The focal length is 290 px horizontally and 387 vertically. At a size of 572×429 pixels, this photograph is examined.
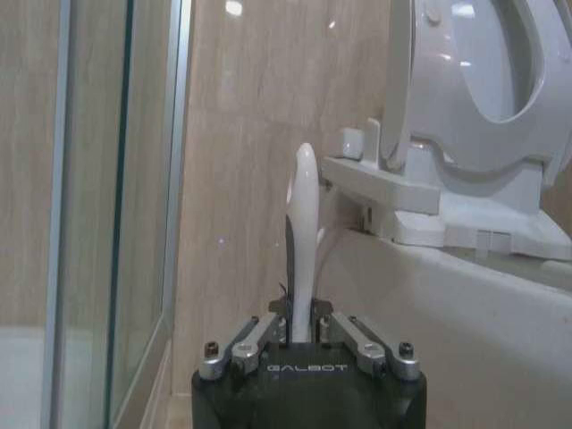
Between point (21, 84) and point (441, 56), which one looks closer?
point (441, 56)

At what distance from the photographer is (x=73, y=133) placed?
0.862 ft

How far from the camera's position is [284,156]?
28.96 inches

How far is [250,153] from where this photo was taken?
70.6cm

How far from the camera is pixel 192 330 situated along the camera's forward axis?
656 millimetres

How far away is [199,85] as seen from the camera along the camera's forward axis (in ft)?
2.21

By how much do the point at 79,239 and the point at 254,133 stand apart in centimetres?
47.3

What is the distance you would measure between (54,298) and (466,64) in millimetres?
723

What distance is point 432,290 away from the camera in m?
0.38

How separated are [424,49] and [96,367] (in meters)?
0.59

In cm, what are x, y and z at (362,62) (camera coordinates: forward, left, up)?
(80.7, -21.3, 32.5)

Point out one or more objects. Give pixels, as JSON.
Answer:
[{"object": "toilet brush", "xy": [304, 232]}]

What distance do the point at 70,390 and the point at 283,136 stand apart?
0.57 m

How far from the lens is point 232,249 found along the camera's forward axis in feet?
2.25

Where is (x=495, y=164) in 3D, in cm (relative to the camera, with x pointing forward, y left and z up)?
(56.0, -41.1, 7.8)

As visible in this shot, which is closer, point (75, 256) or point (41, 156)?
point (75, 256)

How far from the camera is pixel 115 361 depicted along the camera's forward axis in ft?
1.34

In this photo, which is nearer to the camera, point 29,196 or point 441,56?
point 441,56
